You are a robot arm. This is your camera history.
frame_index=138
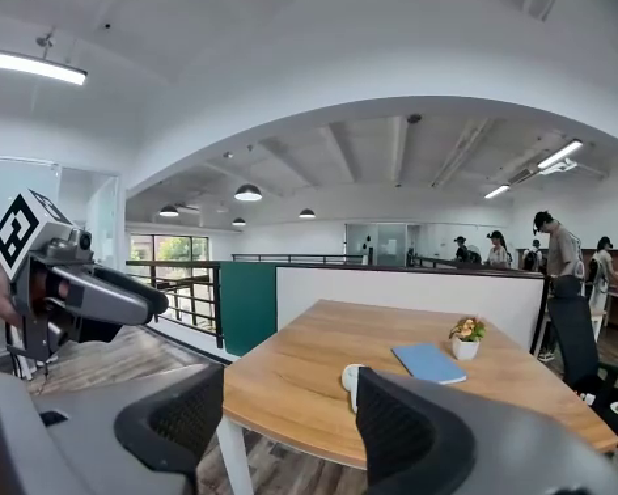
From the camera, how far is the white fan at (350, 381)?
The white fan at (350, 381) has a depth from the camera of 0.39 m.

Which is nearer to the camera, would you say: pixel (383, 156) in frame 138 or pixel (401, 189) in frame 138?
Looking at pixel (383, 156) in frame 138 and pixel (401, 189) in frame 138, what sits nearer the lens is pixel (383, 156) in frame 138.

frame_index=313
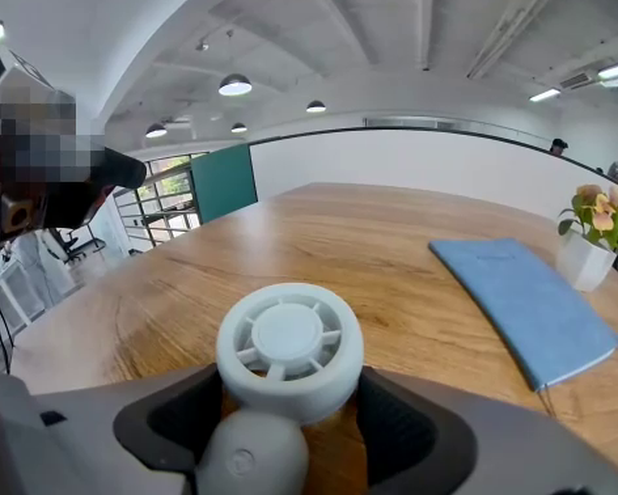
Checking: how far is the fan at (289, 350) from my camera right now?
The distance from the camera to the fan at (289, 350) is 0.07 m.

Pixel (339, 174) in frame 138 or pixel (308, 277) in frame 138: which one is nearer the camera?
Of pixel (339, 174) in frame 138 and pixel (308, 277) in frame 138, nearest the camera position is pixel (308, 277) in frame 138.

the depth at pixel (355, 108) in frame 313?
The picture puts pixel (355, 108) in frame 313 at a depth of 5.49 m.

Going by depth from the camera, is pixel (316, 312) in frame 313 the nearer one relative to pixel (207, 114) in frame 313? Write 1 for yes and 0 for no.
1

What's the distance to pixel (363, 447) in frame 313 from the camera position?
Seen from the camera, pixel (363, 447) in frame 313 lies at a depth of 0.07 m.

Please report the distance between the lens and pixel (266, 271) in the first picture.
The scene depth at pixel (266, 271) in the first picture is 1.48 m.

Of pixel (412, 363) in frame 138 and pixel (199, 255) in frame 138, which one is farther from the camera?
Of pixel (199, 255) in frame 138 and pixel (412, 363) in frame 138, the camera is farther from pixel (199, 255) in frame 138.

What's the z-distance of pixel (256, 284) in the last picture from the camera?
Relative to the camera, pixel (256, 284) in the last picture sits at a depth of 0.19 m.

